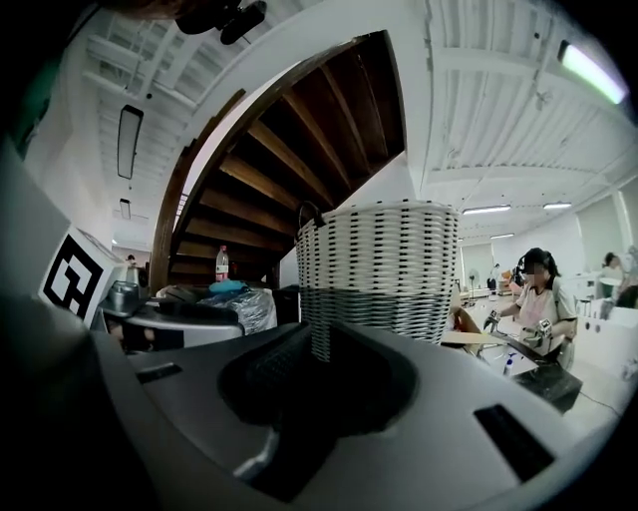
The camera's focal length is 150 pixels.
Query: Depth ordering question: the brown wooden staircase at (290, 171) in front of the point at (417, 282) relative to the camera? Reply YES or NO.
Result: NO
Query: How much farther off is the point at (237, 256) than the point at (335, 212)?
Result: That's about 1.367 m.
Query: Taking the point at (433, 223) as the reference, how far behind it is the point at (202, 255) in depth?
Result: Depth difference is 1.051 m.
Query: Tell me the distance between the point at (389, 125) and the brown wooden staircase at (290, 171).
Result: Roughly 1.119 m.
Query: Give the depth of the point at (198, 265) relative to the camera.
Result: Its depth is about 1.365 m.
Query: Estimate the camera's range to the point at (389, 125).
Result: Roughly 1.163 m from the viewpoint.
